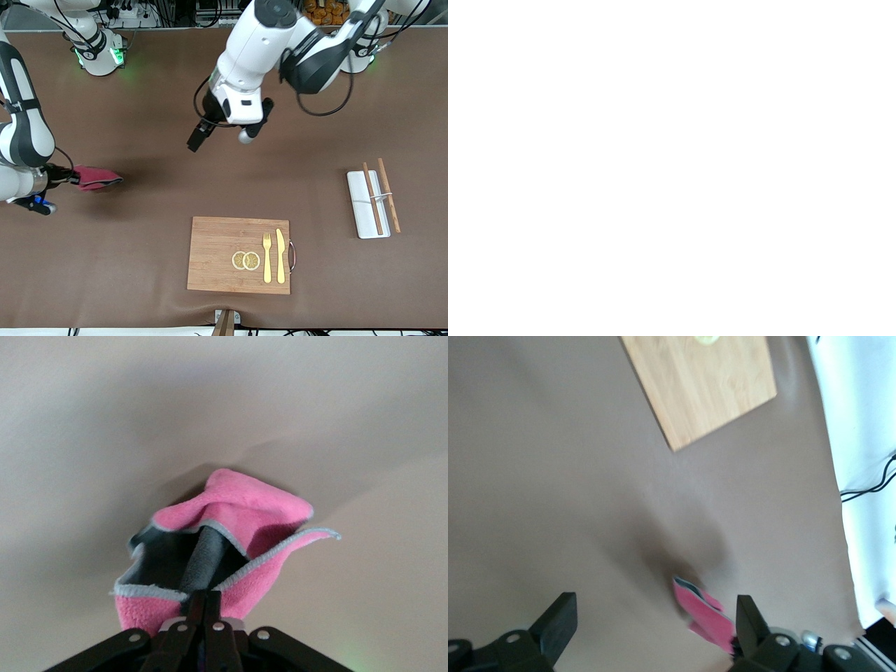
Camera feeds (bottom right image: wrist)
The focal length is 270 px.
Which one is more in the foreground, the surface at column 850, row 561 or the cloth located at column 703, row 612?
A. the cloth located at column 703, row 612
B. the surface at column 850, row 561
A
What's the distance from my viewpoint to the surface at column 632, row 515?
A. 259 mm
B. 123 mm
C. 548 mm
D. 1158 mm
C
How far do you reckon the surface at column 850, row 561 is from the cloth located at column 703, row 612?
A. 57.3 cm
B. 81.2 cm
A
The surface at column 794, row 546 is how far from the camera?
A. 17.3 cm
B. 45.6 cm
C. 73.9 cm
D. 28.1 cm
C
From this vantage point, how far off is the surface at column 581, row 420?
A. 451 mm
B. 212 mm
A
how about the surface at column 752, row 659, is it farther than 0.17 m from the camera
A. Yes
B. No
B
